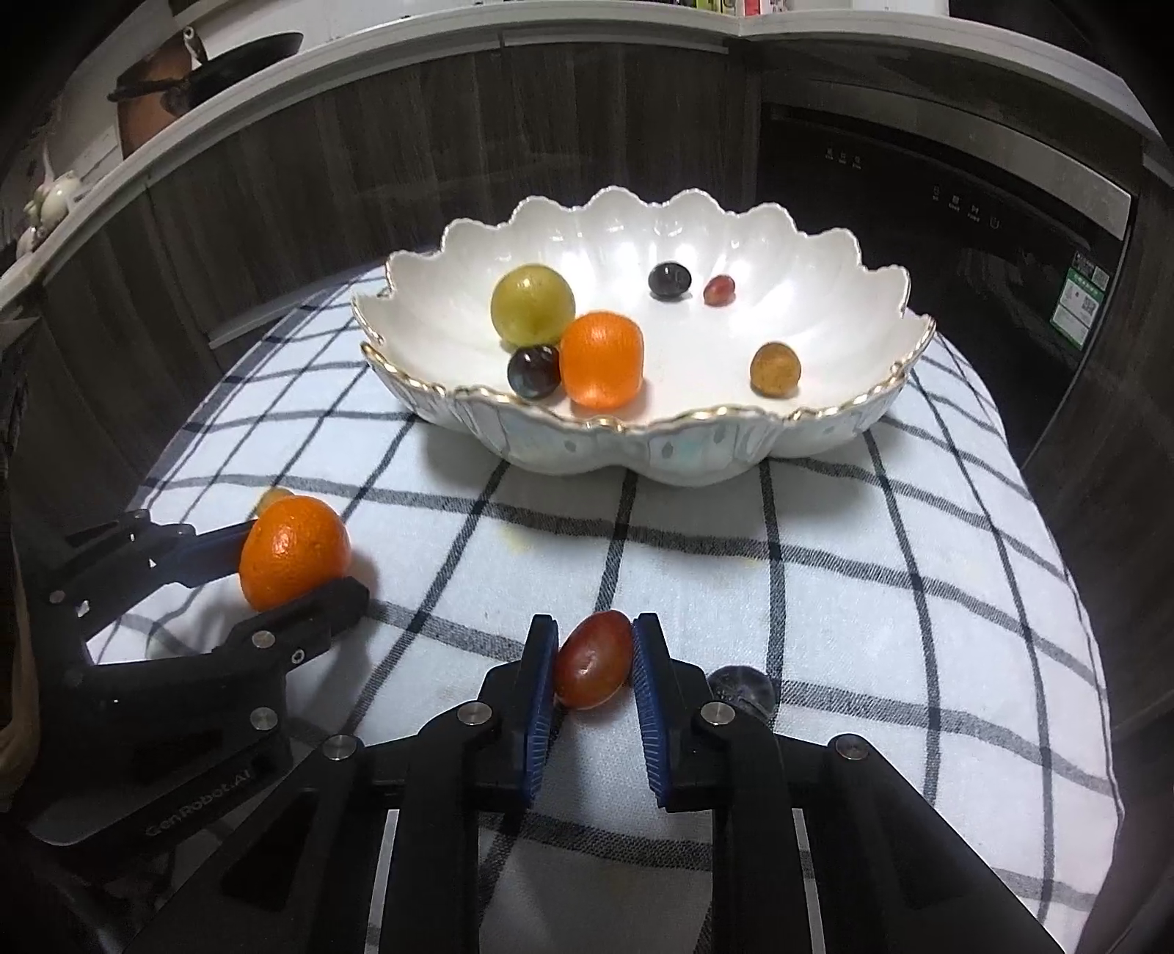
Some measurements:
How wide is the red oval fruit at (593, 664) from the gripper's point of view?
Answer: 0.7 inches
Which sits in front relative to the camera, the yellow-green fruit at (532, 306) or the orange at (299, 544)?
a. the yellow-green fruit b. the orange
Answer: b
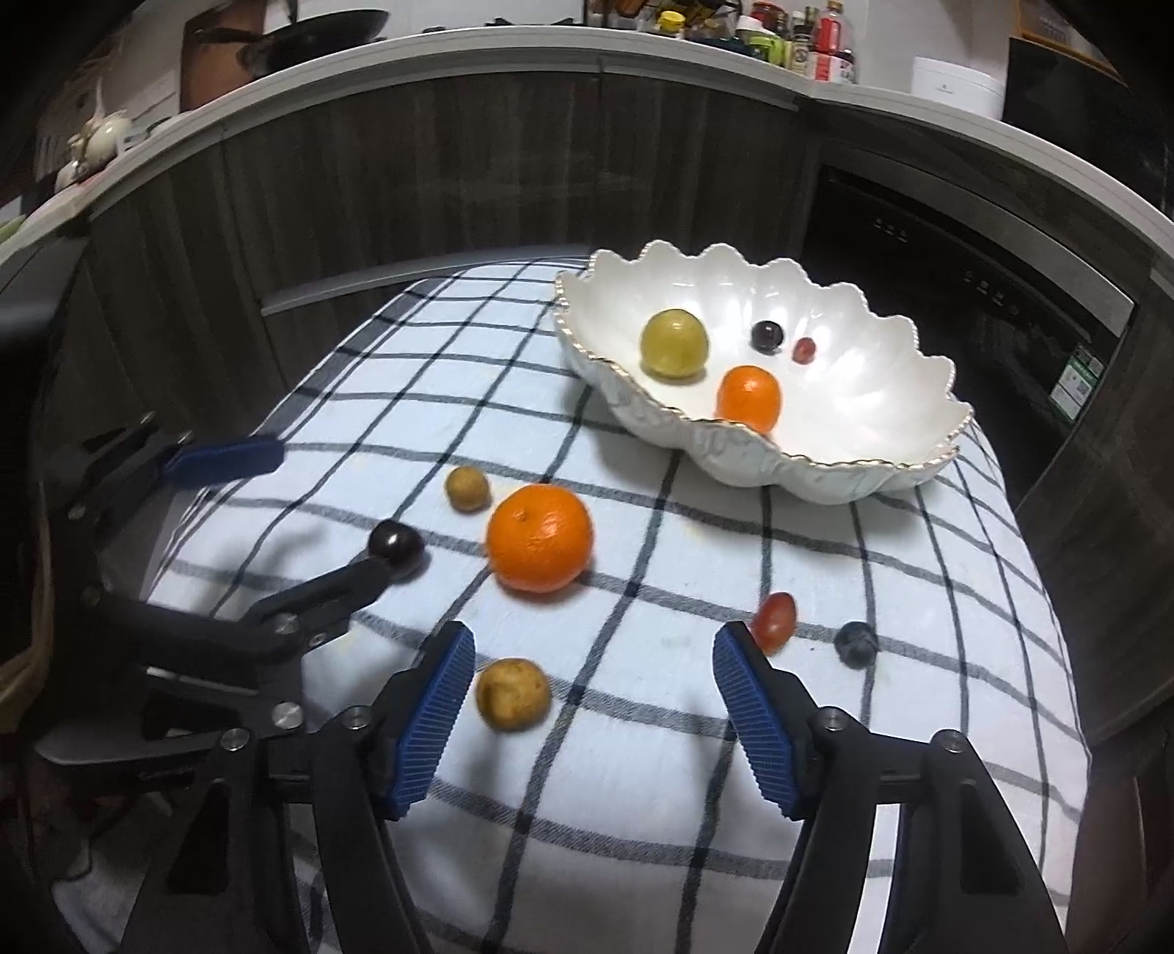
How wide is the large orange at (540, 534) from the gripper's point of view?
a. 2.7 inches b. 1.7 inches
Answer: b
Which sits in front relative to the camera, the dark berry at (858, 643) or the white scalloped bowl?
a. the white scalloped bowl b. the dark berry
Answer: b
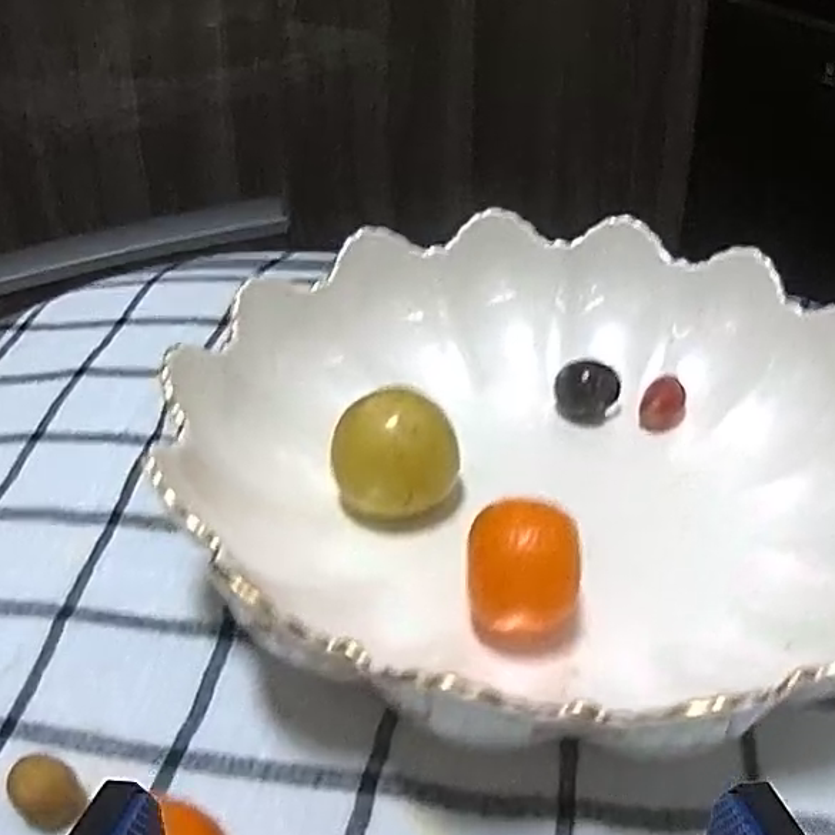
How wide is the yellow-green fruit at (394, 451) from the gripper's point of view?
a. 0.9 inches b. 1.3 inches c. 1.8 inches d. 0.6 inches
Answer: c
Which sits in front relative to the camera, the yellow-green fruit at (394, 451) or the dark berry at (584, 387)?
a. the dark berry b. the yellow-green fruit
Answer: b
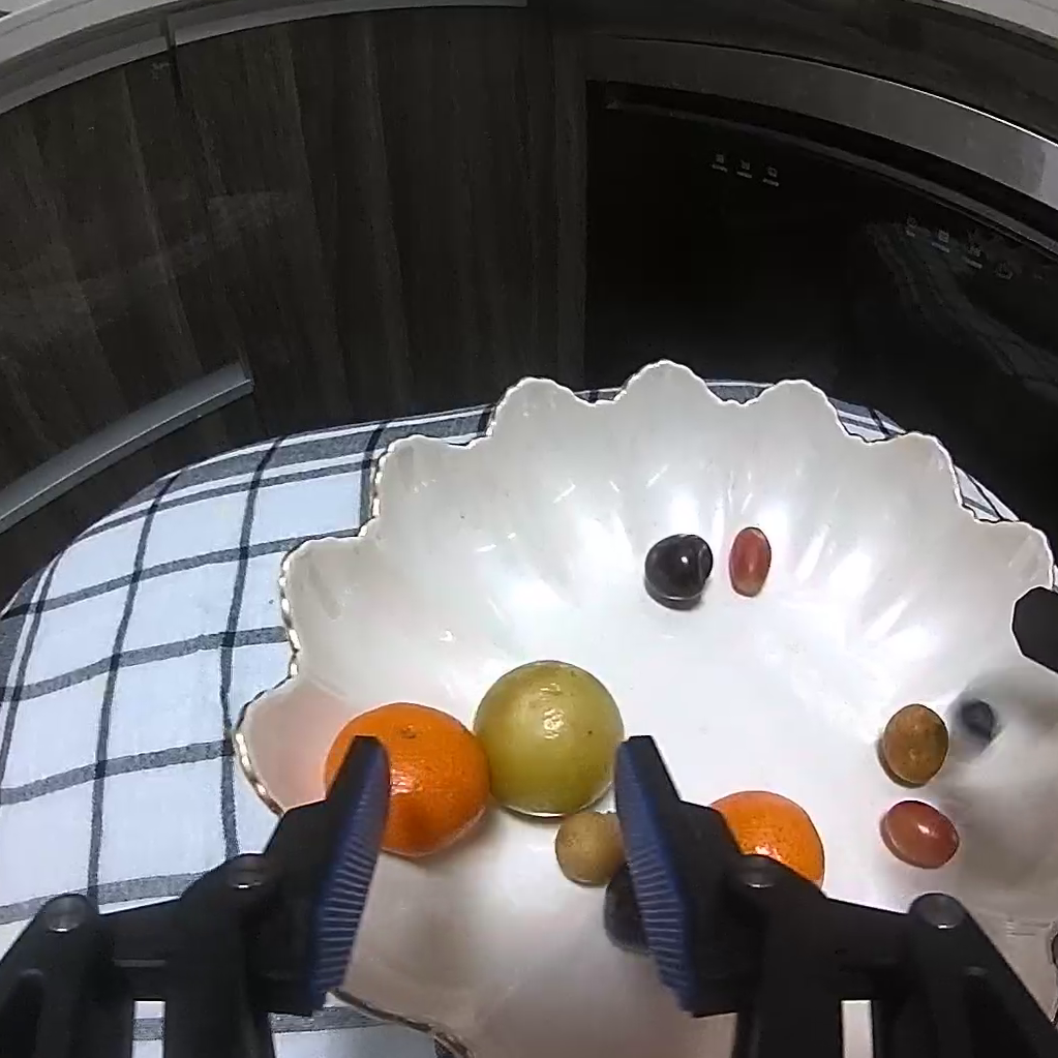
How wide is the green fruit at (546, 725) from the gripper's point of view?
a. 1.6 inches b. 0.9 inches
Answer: a
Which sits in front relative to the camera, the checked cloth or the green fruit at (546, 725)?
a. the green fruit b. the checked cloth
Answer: a
